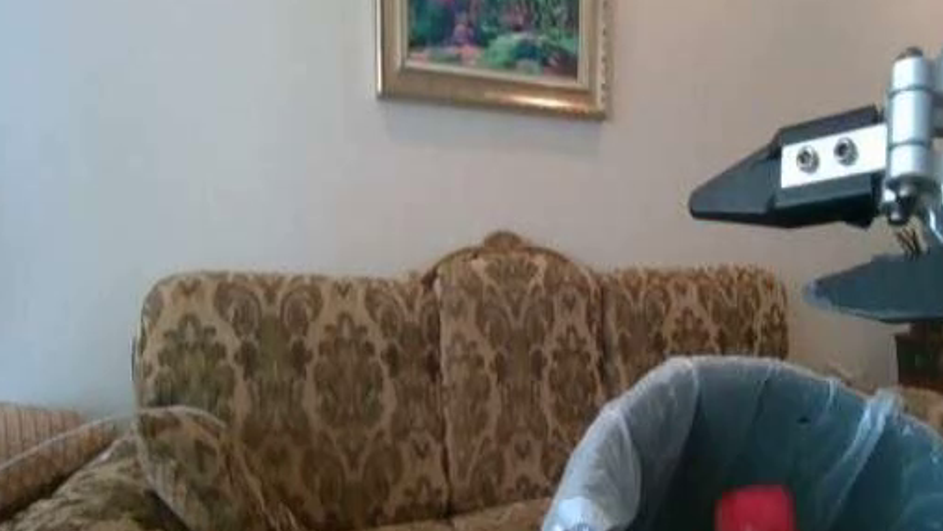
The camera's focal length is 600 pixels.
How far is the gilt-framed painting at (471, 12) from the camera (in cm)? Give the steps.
Actual span ~ 79.2 cm
Edges: (377, 12), (606, 12)
Span in the image = 606 - 377 = 229 px
Depth = focal length * actual span / span in the image = 600 * 79.2 / 229 = 207.5 cm
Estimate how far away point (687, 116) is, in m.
2.358
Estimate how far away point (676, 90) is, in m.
2.330
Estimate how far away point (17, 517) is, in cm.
103.7
